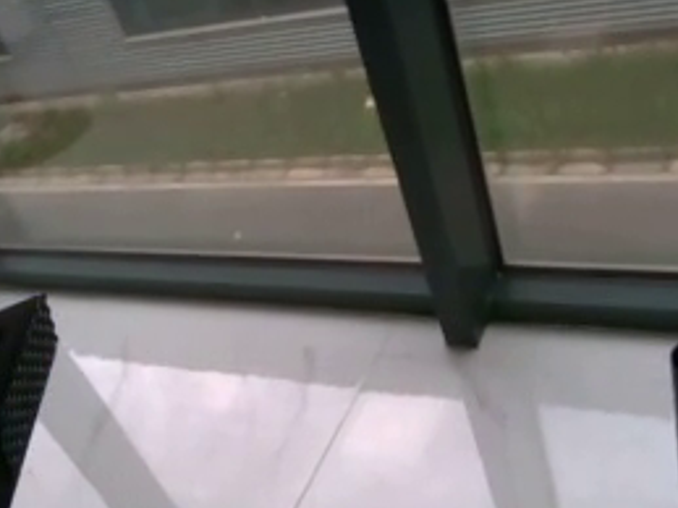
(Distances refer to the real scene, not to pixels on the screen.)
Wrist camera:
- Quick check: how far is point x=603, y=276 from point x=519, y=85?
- 0.30 metres
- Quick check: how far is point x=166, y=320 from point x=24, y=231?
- 0.53 metres
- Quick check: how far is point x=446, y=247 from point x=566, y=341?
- 0.20 metres
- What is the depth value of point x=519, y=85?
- 1.16 metres
